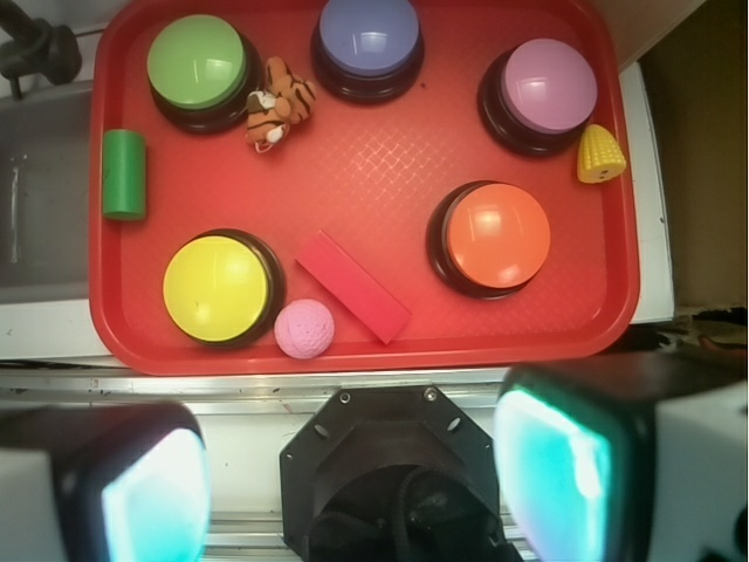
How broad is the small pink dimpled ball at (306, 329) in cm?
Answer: 4.1 cm
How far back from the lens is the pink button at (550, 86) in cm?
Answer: 26.0 cm
